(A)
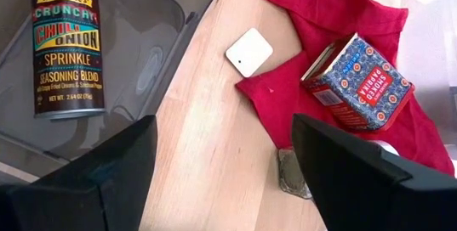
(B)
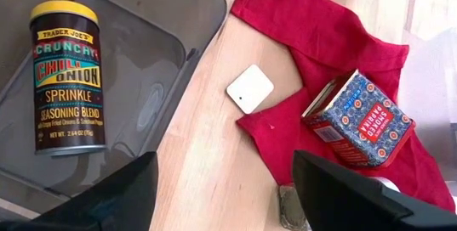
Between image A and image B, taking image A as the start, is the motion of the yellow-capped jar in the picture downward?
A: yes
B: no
A

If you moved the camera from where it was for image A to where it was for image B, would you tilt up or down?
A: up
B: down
A

